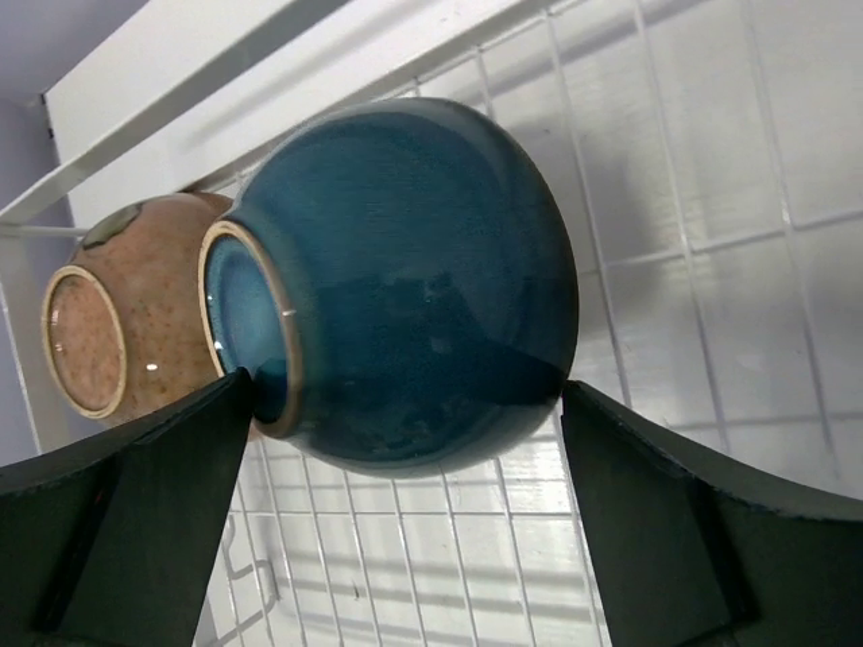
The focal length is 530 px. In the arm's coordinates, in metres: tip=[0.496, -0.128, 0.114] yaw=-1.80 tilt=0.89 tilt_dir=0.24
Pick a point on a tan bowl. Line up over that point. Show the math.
Tan bowl: at (124, 340)
Going straight down, the gripper lands at: (408, 389)
Error right in the picture: about -0.126 m
Error up in the picture: about 0.006 m
Picture right, in the arm's axes = (cos(yaw), sin(yaw)) = (cos(-1.80), sin(-1.80)) = (-0.227, -0.974)
Picture up, in the arm's axes = (-sin(yaw), cos(yaw)) = (0.974, -0.227)
Move = error right * picture right + error up * picture up = -0.126 * (-0.227, -0.974) + 0.006 * (0.974, -0.227) = (0.034, 0.121) m
Goal = tip + move = (0.496, -0.128) + (0.034, 0.121) = (0.530, -0.007) m
Distance to move = sqrt(0.034^2 + 0.121^2) = 0.126 m
Lined up already (within 0.02 m)? 0.126 >= 0.02, so no
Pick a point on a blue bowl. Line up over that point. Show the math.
Blue bowl: at (387, 270)
Going straight down, the gripper lands at: (408, 389)
Error right in the picture: about 0.010 m (as if seen from straight overhead; perspective puts the point's pixel left of the landing spot)
Error up in the picture: about 0.034 m
Picture right, in the arm's axes = (cos(yaw), sin(yaw)) = (cos(-1.80), sin(-1.80)) = (-0.227, -0.974)
Picture up, in the arm's axes = (-sin(yaw), cos(yaw)) = (0.974, -0.227)
Move = error right * picture right + error up * picture up = 0.010 * (-0.227, -0.974) + 0.034 * (0.974, -0.227) = (0.031, -0.017) m
Goal = tip + move = (0.496, -0.128) + (0.031, -0.017) = (0.527, -0.145) m
Distance to move = sqrt(0.031^2 + (-0.017)^2) = 0.035 m
Lined up already (within 0.02 m)? 0.035 >= 0.02, so no
